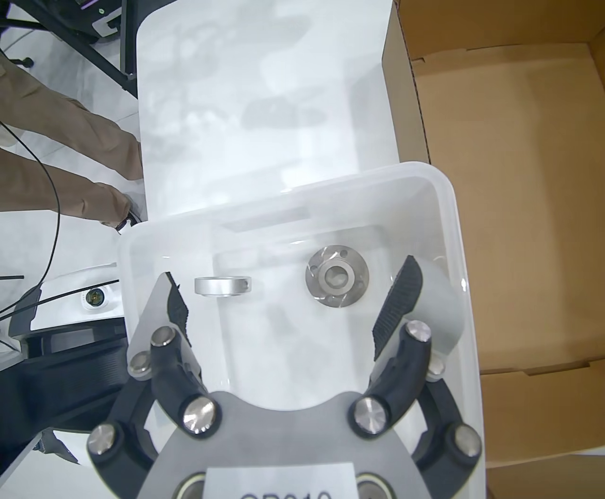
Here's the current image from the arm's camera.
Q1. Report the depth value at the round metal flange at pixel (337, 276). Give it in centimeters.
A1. approx. 20 centimeters

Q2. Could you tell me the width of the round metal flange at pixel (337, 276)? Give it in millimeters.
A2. approx. 57 millimeters

